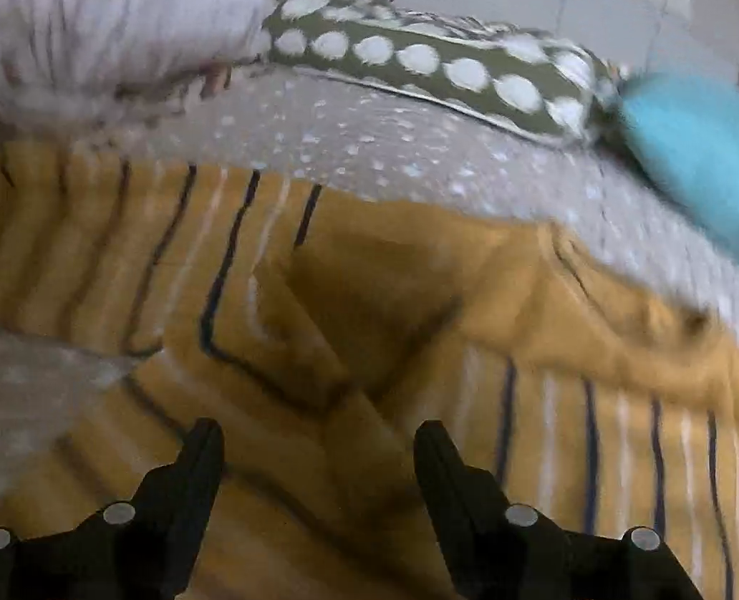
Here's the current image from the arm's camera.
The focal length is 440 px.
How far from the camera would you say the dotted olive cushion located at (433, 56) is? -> 37.9 centimeters
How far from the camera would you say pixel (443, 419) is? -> 17.0 centimeters
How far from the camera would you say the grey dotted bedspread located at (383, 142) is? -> 36.2 centimeters
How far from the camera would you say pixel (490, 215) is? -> 30.3 centimeters
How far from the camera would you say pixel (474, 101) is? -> 38.9 centimeters
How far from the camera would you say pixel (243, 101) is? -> 41.1 centimeters
